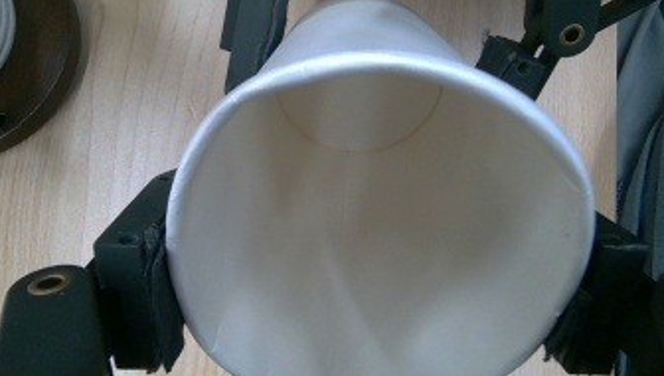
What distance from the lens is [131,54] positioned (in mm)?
188

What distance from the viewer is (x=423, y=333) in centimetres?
8.7

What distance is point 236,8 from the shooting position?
93 millimetres

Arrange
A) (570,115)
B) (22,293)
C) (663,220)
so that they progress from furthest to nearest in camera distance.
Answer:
(570,115) → (663,220) → (22,293)

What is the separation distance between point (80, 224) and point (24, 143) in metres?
0.043

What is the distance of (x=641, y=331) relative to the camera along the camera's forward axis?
2.69 inches

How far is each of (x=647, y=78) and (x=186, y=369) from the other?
265 millimetres

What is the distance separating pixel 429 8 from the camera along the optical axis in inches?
8.51

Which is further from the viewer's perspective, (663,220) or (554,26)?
(663,220)

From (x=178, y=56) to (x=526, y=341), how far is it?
17.8 centimetres

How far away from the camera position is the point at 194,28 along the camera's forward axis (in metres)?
0.195

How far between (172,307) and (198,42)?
0.154 m

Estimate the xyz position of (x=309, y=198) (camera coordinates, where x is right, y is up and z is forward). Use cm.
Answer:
(-0.6, -0.3, 11.2)

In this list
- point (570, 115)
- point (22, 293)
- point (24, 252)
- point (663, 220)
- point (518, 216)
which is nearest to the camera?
point (22, 293)

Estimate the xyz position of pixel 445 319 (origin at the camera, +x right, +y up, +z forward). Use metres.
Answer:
(0.022, -0.026, 0.087)

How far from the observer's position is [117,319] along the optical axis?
6.6 cm

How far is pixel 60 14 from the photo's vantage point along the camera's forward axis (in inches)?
6.88

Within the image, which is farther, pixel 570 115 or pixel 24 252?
pixel 570 115

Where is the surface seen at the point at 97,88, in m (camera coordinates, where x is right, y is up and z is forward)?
(-0.105, 0.045, 0.184)

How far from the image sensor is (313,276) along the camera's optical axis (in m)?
0.096

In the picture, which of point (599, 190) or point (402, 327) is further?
point (599, 190)

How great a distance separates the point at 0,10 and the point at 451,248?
190mm

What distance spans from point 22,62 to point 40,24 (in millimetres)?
18
